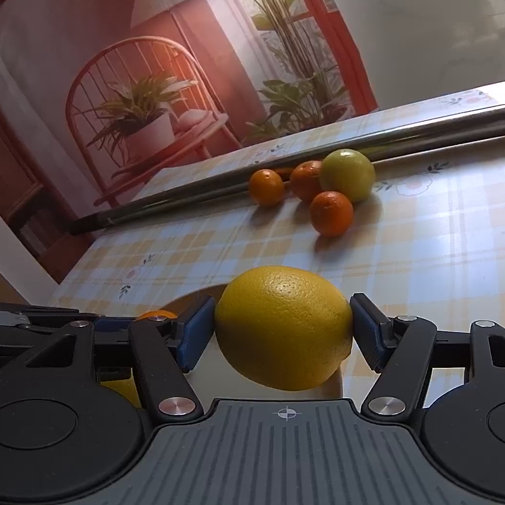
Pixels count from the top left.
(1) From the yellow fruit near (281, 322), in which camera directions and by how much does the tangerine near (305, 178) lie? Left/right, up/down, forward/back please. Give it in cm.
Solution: right by 2.1 centimetres, up by 7.2 centimetres, forward by 20.7 centimetres
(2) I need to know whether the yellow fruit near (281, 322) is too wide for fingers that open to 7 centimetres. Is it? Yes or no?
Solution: no
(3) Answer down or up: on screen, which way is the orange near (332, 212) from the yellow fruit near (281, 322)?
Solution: up
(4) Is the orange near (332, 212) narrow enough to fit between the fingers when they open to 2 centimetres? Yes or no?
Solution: no
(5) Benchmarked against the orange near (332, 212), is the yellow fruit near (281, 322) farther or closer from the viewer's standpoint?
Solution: closer
